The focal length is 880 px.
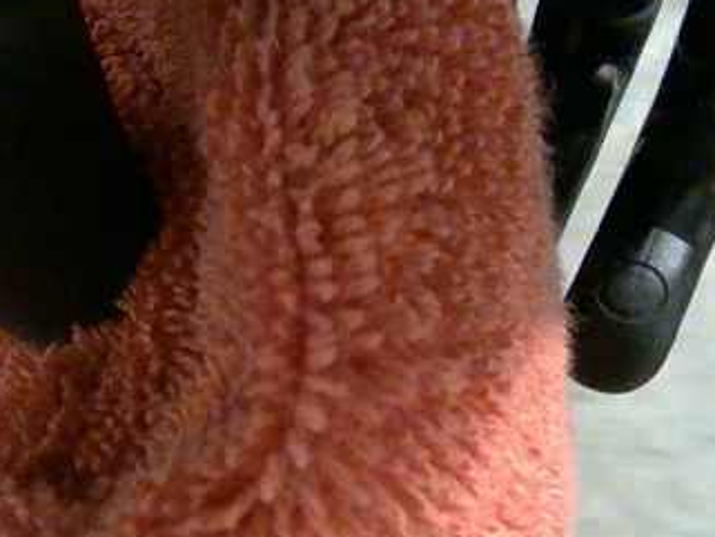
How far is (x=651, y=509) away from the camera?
1.717 feet

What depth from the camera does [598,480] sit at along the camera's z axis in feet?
1.74

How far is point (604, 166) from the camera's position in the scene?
26.47 inches

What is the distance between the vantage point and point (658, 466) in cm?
54.0

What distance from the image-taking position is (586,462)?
0.54 meters
